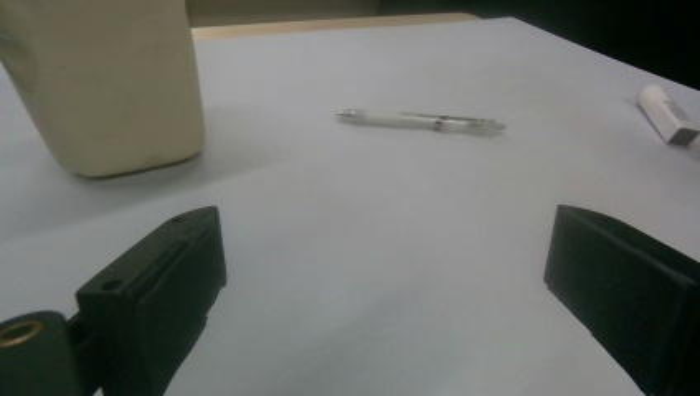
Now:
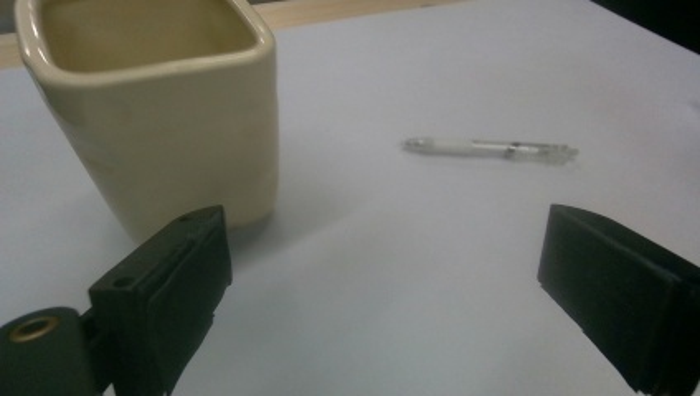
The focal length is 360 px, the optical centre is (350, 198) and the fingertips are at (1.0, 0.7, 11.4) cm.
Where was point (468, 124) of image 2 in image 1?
[401, 104]
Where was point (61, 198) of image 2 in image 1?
[3, 141]
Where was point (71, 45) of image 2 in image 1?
out of view
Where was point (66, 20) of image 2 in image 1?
out of view
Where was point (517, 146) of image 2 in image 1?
[445, 119]
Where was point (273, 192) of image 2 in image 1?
[199, 139]
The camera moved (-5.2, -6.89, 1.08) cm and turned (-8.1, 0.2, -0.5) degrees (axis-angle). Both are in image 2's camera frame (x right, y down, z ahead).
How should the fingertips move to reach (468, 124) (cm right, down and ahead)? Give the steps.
Same point in image 1: (401, 104)
Lens distortion: small
Without the rotation = (401, 104) rotated by (8.1, -0.2, 0.5) degrees = (403, 48)
Shift in y = 48 - 124 = -76 px
Pixels from centre = 48 - 198 = -150 px
Depth = (focal length * move down - pixels from centre * move ahead) / shift = (360 * (-6.89) - (-150) * 1.08) / (-76) = (-2480.4 - (-162)) / (-76) = -2318.4 / (-76) = 30.5 cm
Right of the camera = (x - centre x) * depth / focal length = (468 - 350) * 30.5 / 360 = 10.0 cm
Down from the camera = (y - centre y) * depth / focal length = (124 - 198) * 30.5 / 360 = -6.3 cm
Offset = (right, down, depth) - fingertips = (10.0, -6.3, 30.5) - (1.0, 0.7, 11.4) = (9.0, -7.0, 19.1) cm
Between the fingers? no
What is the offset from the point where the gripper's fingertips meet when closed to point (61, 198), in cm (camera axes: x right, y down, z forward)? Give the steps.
Same point in image 1: (3, 141)
Lens distortion: small
Without the rotation = (3, 141) rotated by (8.1, -0.2, 0.5) degrees = (-11, 84)
Shift in y = 84 - 198 = -114 px
Pixels from centre = 84 - 198 = -114 px
Depth = (focal length * move down - pixels from centre * move ahead) / shift = (360 * (-6.89) - (-114) * 1.08) / (-114) = (-2480.4 - (-123.12)) / (-114) = -2357.28 / (-114) = 20.7 cm
Right of the camera ≈ -16.8 cm
Down from the camera ≈ 0.0 cm
Offset = (right, down, depth) - fingertips = (-16.8, 0.0, 20.7) - (1.0, 0.7, 11.4) = (-17.8, -0.7, 9.3) cm
Between the fingers? no
